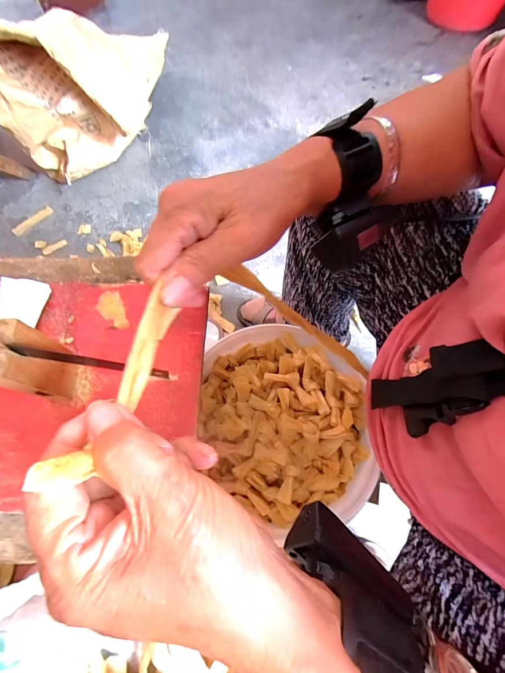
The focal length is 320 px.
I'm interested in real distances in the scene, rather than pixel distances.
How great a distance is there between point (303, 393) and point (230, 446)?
11.8 centimetres

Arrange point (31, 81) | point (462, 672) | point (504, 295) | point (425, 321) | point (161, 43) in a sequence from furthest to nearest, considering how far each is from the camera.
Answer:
point (161, 43)
point (31, 81)
point (425, 321)
point (504, 295)
point (462, 672)

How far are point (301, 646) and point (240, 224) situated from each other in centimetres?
17.9

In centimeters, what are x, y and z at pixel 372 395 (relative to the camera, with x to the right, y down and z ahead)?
(12.3, 6.1, 35.0)

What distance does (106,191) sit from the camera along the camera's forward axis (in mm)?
889

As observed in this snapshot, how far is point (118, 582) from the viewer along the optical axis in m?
0.113

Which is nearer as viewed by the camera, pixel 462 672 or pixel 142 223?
pixel 462 672

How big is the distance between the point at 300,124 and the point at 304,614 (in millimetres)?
1224

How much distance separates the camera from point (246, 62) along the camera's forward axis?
3.685 feet

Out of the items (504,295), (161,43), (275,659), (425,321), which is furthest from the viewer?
(161,43)

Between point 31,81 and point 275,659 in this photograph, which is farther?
point 31,81

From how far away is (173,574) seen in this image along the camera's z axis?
0.114 metres

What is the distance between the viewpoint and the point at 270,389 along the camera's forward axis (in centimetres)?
46.5

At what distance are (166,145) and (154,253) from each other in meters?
1.006

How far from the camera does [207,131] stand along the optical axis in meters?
0.991

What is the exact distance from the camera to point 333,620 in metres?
0.139

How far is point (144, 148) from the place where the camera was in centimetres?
95.6

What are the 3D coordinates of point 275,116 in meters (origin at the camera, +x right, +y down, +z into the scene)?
(0.070, -0.724, 1.005)

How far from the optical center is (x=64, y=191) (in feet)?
2.925

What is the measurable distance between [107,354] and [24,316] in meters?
0.078

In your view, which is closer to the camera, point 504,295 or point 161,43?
point 504,295

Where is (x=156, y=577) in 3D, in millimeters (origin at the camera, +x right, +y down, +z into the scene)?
(-34, 84, 114)

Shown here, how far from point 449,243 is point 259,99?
1.026 m
